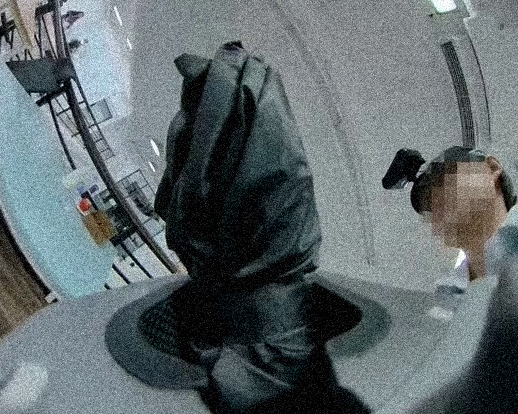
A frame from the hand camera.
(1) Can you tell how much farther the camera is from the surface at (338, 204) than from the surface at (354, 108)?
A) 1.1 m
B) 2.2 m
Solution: A
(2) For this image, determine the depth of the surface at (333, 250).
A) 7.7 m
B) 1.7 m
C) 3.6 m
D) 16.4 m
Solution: C
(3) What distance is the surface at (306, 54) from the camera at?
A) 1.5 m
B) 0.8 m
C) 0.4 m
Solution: A
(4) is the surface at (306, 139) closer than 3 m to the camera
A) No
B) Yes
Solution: B
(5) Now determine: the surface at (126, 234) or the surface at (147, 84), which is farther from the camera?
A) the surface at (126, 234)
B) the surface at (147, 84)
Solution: B
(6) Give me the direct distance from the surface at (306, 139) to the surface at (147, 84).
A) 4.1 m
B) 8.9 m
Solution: A
